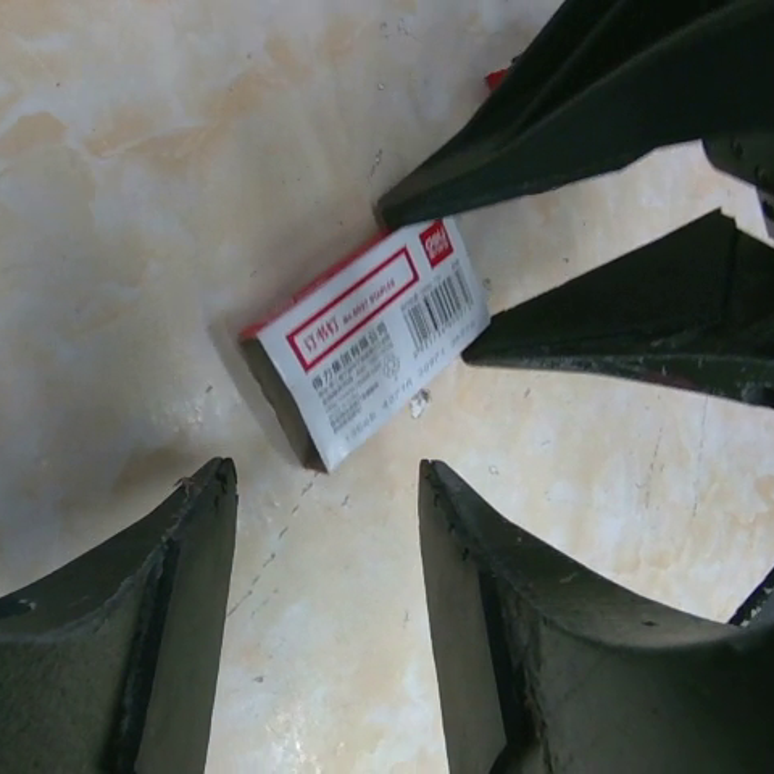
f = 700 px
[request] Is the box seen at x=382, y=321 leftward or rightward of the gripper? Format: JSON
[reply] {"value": "right"}
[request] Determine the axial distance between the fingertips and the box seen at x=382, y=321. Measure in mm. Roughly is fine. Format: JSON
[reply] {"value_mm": 43}
